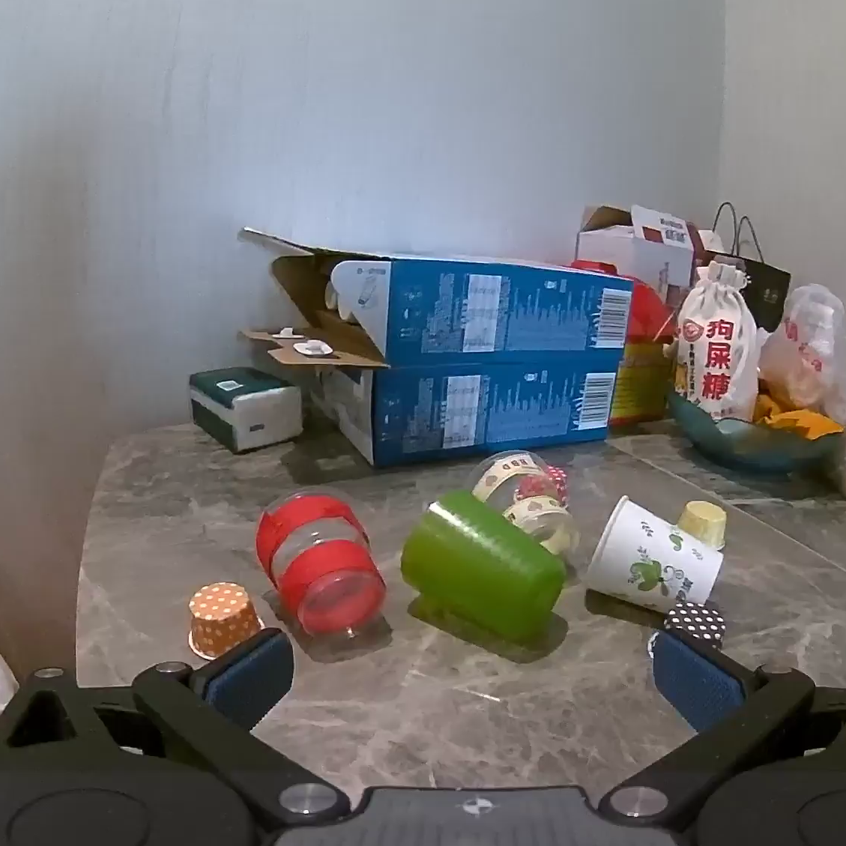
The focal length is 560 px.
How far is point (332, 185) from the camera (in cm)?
61.1
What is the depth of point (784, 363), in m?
0.59
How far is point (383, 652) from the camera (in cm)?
31.6
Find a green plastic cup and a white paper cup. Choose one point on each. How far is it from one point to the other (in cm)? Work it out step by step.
Green plastic cup: at (473, 563), depth ~ 31.4 cm
White paper cup: at (644, 560), depth ~ 33.9 cm
Gap in the image plane ~ 10.7 cm
Depth gap = 33.9 - 31.4 = 2.5 cm
Distance = sqrt(gap in the image plane**2 + depth gap**2) = sqrt(10.7**2 + 2.5**2) = 11.0 cm
